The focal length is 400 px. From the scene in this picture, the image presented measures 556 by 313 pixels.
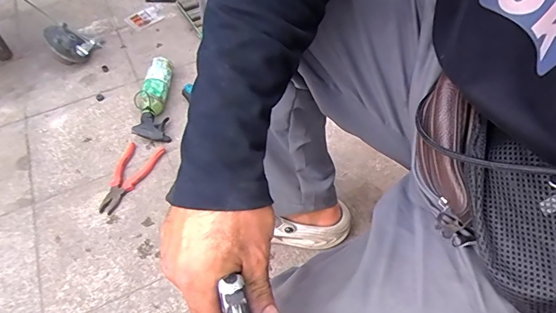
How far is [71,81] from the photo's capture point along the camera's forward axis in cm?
111.6

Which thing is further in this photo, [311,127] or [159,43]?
[159,43]

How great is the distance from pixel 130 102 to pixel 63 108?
171mm

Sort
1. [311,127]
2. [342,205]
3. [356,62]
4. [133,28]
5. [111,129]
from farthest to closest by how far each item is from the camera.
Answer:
[133,28]
[111,129]
[342,205]
[311,127]
[356,62]

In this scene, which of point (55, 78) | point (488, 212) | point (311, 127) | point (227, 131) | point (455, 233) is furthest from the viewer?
point (55, 78)

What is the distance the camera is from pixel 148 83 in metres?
0.995

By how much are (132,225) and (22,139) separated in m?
0.413

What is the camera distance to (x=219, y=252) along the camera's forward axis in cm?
26.9

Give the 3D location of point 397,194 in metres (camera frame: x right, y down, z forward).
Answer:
(0.137, 0.044, 0.459)

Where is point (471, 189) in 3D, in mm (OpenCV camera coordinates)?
(155, 27, 320)

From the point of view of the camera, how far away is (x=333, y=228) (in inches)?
28.48

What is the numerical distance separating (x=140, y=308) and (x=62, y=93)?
2.220 feet

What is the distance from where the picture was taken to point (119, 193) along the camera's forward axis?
33.50 inches

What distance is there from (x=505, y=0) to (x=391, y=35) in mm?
199

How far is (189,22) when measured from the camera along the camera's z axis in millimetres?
1298

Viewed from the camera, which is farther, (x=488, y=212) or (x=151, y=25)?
(x=151, y=25)

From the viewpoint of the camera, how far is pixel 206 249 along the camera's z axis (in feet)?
0.880

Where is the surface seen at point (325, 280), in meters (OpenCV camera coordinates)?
(0.045, 0.119, 0.382)

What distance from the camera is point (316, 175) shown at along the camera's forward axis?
2.108 ft

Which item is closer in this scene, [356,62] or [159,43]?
[356,62]

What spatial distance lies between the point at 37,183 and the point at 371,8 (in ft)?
2.675

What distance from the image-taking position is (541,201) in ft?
0.954

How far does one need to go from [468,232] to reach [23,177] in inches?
36.21
